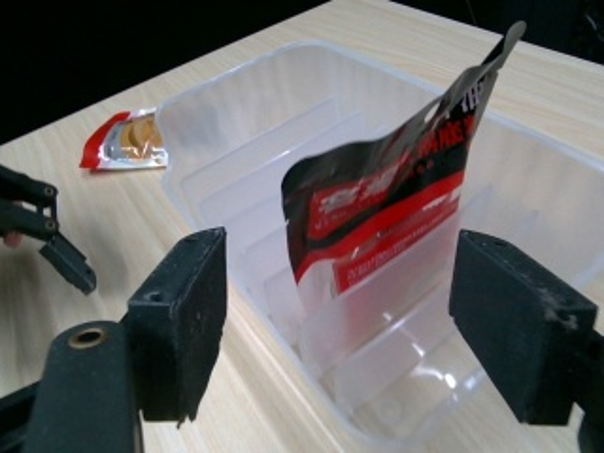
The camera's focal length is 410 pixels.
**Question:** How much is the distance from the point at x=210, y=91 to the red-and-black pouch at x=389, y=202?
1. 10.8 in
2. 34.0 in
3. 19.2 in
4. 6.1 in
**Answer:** 4

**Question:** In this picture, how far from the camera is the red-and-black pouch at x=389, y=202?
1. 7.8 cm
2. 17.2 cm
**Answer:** 2

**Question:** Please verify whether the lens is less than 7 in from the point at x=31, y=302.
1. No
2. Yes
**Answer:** 1

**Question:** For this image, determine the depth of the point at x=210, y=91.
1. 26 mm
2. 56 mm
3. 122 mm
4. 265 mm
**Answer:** 4

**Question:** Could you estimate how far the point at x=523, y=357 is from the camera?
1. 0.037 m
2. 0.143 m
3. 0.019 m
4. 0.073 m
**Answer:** 4

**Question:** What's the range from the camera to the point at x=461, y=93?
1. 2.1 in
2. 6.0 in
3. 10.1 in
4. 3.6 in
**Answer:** 2

